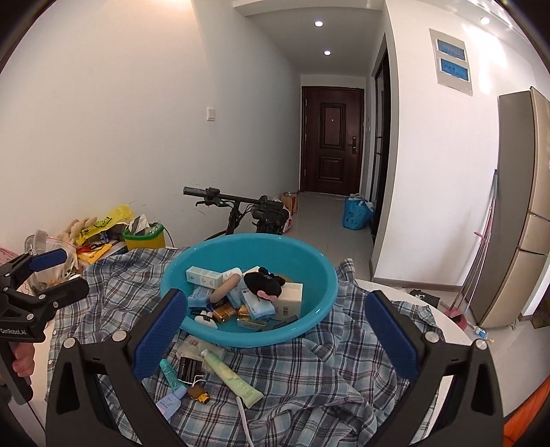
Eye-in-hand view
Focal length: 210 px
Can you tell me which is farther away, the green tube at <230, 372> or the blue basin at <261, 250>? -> The blue basin
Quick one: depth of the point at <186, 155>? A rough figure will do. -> 1.2 meters
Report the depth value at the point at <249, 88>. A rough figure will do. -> 1.7 meters
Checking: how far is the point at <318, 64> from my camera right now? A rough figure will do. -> 2.7 meters
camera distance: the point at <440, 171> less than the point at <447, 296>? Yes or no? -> Yes
